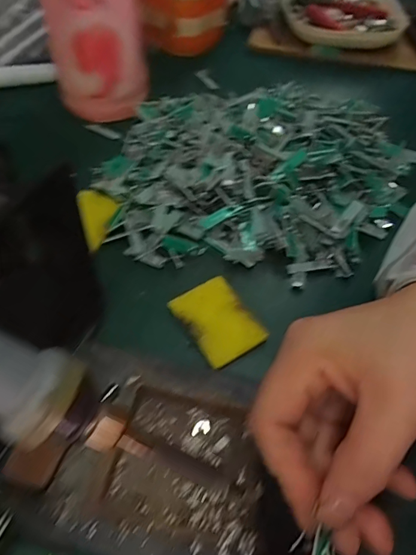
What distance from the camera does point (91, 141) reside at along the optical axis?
0.390m

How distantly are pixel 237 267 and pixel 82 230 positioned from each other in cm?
11.6

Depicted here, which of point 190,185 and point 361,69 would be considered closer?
point 190,185

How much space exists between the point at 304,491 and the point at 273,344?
11.1 cm

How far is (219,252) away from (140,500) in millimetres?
164

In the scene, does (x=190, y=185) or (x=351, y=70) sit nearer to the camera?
(x=190, y=185)

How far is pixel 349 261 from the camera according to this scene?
317mm

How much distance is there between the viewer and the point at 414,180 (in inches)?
14.78

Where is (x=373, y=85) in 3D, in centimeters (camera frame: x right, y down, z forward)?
(19.4, -22.4, 50.4)

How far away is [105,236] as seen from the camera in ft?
1.055

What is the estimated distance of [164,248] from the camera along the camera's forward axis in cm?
31.5

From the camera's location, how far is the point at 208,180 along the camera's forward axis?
31.5cm

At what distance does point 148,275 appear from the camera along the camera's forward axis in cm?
30.7

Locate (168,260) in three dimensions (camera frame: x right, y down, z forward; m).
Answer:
(-0.028, -0.012, 0.311)

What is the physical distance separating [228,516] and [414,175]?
0.313 meters

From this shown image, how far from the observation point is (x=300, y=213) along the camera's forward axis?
31.5cm

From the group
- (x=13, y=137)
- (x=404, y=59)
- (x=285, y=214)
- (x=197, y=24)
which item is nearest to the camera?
(x=285, y=214)

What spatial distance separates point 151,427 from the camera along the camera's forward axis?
243mm

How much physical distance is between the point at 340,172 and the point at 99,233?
185mm

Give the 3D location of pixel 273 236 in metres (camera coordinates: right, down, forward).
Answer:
(0.048, -0.029, 0.315)

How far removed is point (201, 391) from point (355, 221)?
0.174 m

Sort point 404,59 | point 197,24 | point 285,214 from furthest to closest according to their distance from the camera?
1. point 404,59
2. point 197,24
3. point 285,214

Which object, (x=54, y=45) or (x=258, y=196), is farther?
(x=54, y=45)
